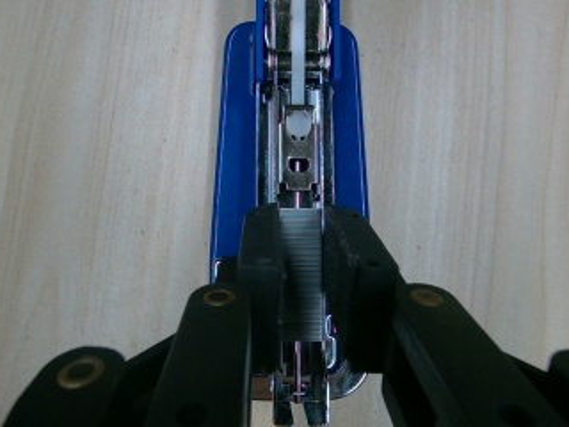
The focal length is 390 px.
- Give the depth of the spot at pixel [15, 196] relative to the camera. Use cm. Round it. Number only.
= 14
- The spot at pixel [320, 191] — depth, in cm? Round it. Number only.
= 10
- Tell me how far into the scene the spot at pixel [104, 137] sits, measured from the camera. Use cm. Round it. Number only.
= 14
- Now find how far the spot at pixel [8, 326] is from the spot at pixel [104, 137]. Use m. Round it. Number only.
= 0.08
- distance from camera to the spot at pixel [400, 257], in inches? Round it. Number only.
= 6
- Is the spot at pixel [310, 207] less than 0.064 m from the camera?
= No.
